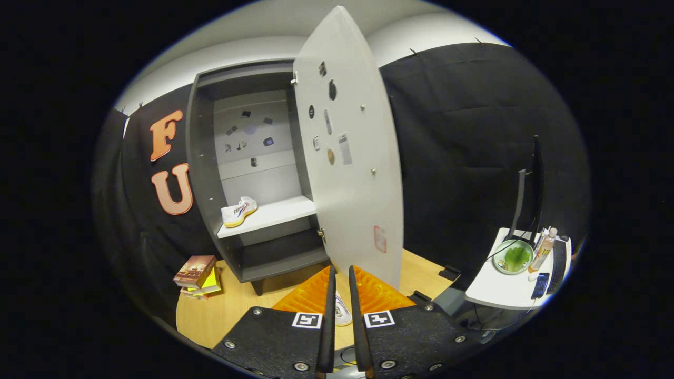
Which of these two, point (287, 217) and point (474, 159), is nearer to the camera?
point (287, 217)

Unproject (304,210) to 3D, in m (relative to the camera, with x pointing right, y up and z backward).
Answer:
(-0.120, -0.050, -0.532)

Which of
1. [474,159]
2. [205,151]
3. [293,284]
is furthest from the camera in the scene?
[474,159]

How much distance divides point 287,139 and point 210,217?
482 millimetres

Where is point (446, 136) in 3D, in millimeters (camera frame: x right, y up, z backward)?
(592, 392, -792)

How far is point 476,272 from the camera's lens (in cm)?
76.9

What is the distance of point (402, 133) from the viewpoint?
1045 millimetres

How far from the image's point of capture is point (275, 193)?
70.0 cm

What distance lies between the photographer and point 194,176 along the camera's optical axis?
0.32m

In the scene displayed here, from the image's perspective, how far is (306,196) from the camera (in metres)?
0.71

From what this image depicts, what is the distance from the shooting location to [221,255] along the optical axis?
1.250ft

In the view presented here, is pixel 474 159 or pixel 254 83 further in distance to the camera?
pixel 474 159

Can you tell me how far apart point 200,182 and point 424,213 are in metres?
1.20

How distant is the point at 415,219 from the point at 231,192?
1141mm

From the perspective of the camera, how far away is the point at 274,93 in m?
0.61

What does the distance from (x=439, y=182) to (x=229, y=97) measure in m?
1.23

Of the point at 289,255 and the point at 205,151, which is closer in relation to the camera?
the point at 205,151

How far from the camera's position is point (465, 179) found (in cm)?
77.7

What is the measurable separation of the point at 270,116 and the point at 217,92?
293 millimetres

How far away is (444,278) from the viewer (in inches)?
18.18

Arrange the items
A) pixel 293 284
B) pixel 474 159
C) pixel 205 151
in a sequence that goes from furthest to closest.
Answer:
pixel 474 159 → pixel 293 284 → pixel 205 151

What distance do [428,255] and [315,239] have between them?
35.76 inches

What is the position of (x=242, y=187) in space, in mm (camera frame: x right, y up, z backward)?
(-410, 41, -628)
